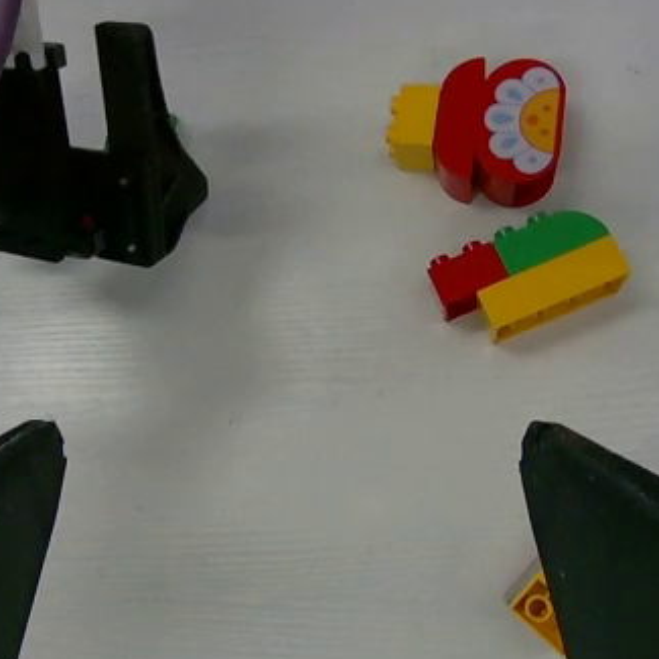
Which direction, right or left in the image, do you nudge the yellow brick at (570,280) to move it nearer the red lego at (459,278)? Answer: left
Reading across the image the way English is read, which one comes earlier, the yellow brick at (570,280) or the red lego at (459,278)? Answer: the red lego
